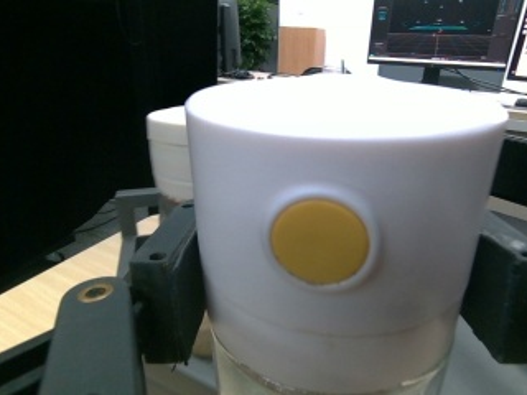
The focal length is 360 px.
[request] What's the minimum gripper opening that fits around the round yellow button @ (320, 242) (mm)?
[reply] 16 mm.
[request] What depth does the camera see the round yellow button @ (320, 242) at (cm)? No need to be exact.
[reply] 6 cm.
